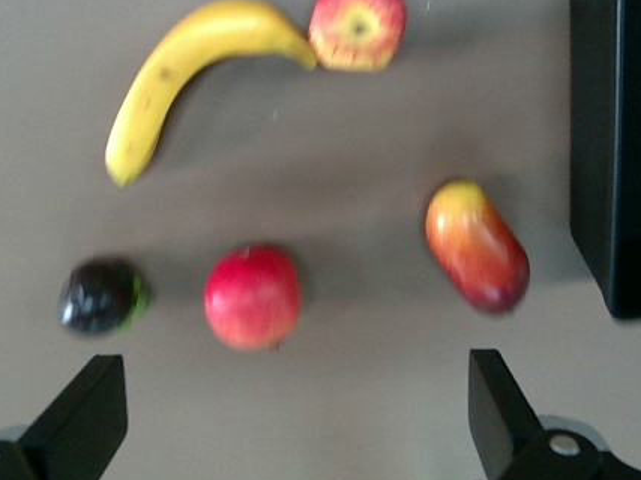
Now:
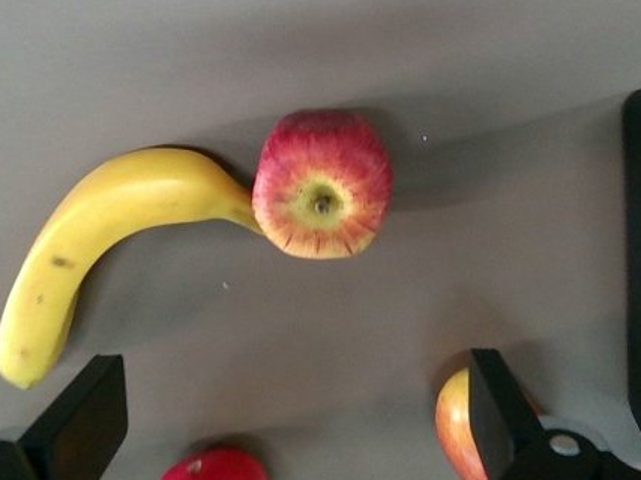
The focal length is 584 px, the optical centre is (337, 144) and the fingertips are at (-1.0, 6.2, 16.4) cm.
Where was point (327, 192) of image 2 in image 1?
[362, 20]
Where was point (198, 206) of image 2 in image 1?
[267, 38]
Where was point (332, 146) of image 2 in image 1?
out of view
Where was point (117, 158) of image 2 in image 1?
[210, 3]
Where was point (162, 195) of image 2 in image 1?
[243, 27]
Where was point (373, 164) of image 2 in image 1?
[394, 1]
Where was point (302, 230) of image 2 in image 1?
[344, 44]
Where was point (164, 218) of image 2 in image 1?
[242, 47]
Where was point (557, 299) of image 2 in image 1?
[520, 140]
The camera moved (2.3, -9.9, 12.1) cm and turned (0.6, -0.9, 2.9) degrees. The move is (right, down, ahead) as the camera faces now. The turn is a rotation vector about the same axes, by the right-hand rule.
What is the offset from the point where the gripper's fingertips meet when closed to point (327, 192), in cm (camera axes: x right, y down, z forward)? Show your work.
Same point in image 1: (362, 20)
Lens distortion: small
With the camera's turn undone = (362, 20) rotated by (-0.6, 0.9, -2.9) degrees = (365, 25)
Parallax in y = 25 - 192 = -167 px
Pixels from centre = 25 - 144 = -119 px
Depth = (focal length × move down - pixels from centre × move ahead) / parallax = (584 × (-9.9) - (-119) × 12.1) / (-167) = (-5781.6 - (-1439.9)) / (-167) = -4341.7 / (-167) = 26.0 cm
Right of the camera = (x - centre x) × depth / focal length = (327 - 337) × 26.0 / 584 = -0.4 cm
Down from the camera = (y - centre y) × depth / focal length = (192 - 144) × 26.0 / 584 = 2.1 cm
Offset = (right, down, depth) - fingertips = (-0.4, 2.1, 26.0) - (-1.0, 6.2, 16.4) = (0.6, -4.1, 9.6) cm
Between the fingers? no
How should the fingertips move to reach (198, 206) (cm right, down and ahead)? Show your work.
Same point in image 1: (267, 38)
Lens distortion: small
With the camera's turn undone = (267, 38) rotated by (-0.6, 0.9, -2.9) degrees = (271, 48)
Parallax in y = 48 - 206 = -158 px
Pixels from centre = 48 - 144 = -96 px
Depth = (focal length × move down - pixels from centre × move ahead) / parallax = (584 × (-9.9) - (-96) × 12.1) / (-158) = (-5781.6 - (-1161.6)) / (-158) = -4620 / (-158) = 29.2 cm
Right of the camera = (x - centre x) × depth / focal length = (198 - 337) × 29.2 / 584 = -6.9 cm
Down from the camera = (y - centre y) × depth / focal length = (206 - 144) × 29.2 / 584 = 3.1 cm
Offset = (right, down, depth) - fingertips = (-6.9, 3.1, 29.2) - (-1.0, 6.2, 16.4) = (-5.9, -3.1, 12.8) cm
Between the fingers? no
